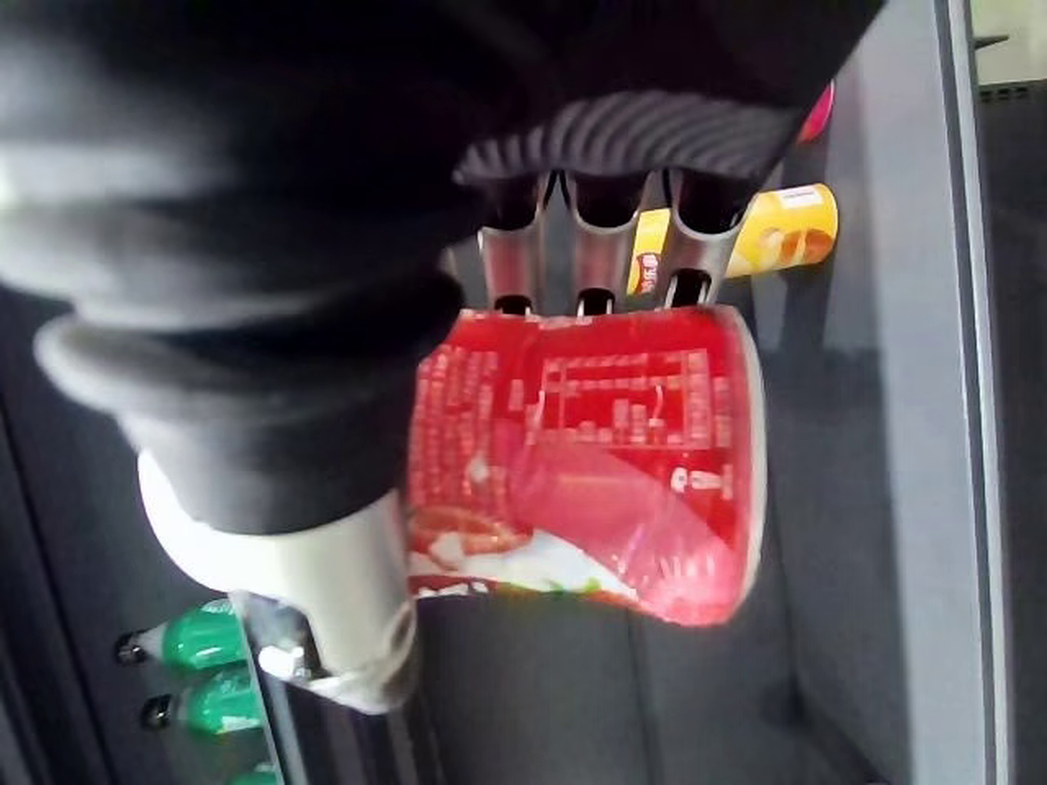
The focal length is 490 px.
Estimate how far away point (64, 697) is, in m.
0.576
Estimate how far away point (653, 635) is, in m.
0.601
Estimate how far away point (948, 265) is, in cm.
28.4
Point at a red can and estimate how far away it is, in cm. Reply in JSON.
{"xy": [586, 450], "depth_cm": 9.3}
